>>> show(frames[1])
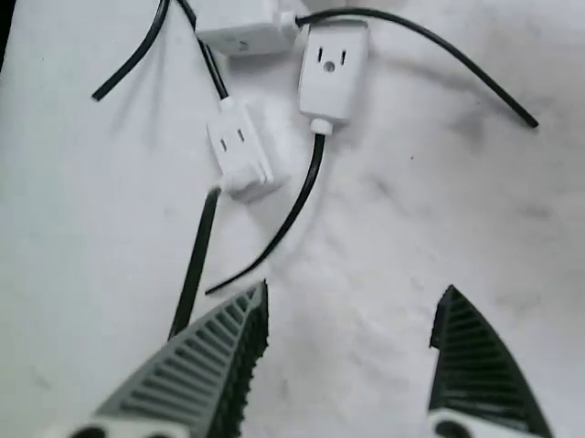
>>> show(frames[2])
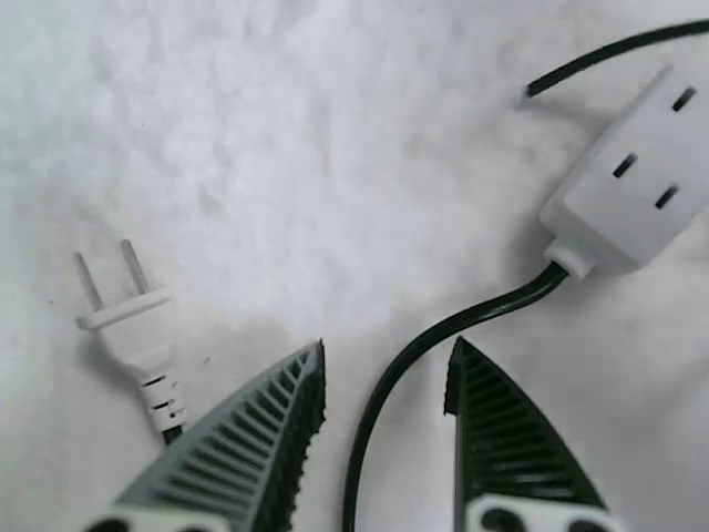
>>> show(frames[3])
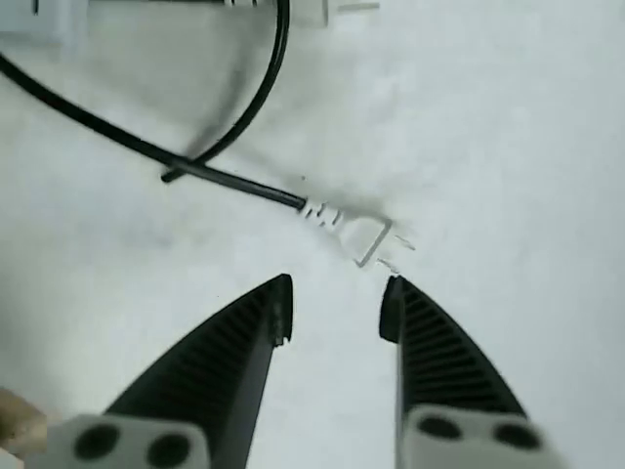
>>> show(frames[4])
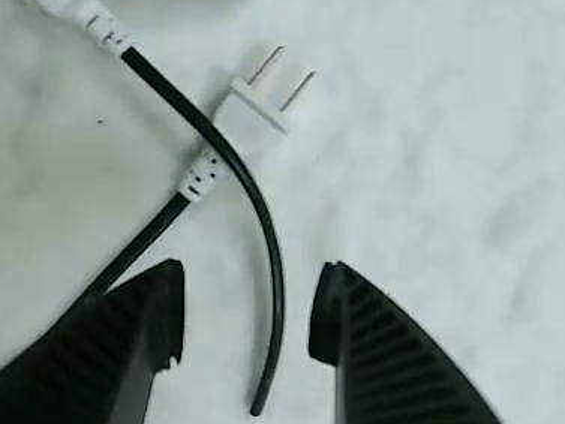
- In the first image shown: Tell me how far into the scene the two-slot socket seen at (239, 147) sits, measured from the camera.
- 21.8 cm
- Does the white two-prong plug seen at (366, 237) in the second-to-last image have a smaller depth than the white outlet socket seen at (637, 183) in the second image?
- no
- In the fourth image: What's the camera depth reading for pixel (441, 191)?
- 21.3 cm
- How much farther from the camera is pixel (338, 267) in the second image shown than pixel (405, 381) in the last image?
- 2.8 cm
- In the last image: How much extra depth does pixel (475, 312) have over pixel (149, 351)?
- 9.2 cm
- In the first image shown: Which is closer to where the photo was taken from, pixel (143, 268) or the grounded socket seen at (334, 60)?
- the grounded socket seen at (334, 60)
